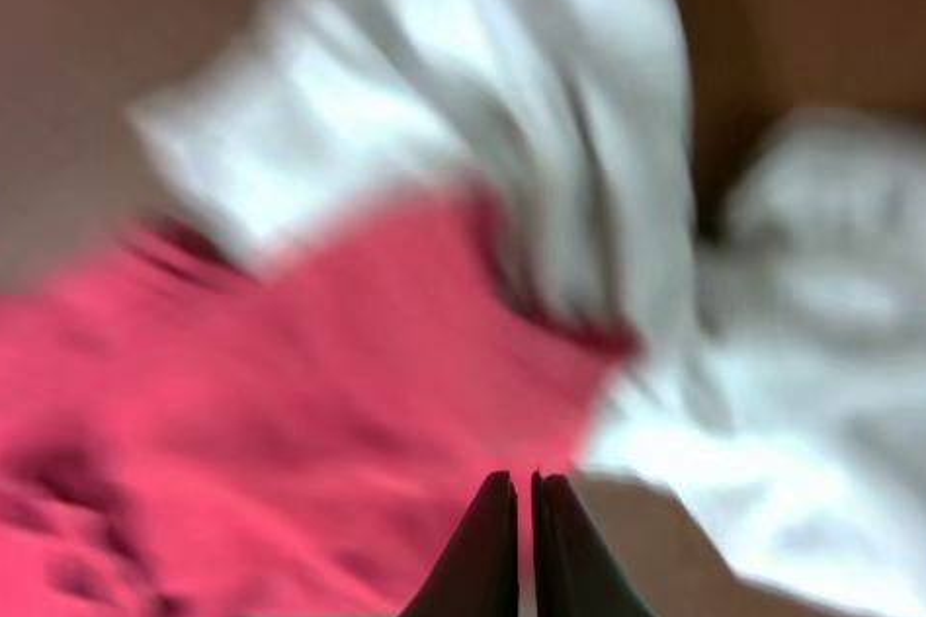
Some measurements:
**Question:** If the hand sits mid-frame, which side of it, left or right, has more room to spare because of the white cloth near (856,311)?
**Answer:** Left.

**Question:** After turning this image 90 degrees to the left, is the red cloth near (211,430) in the bottom or top half?
**Answer:** Bottom.

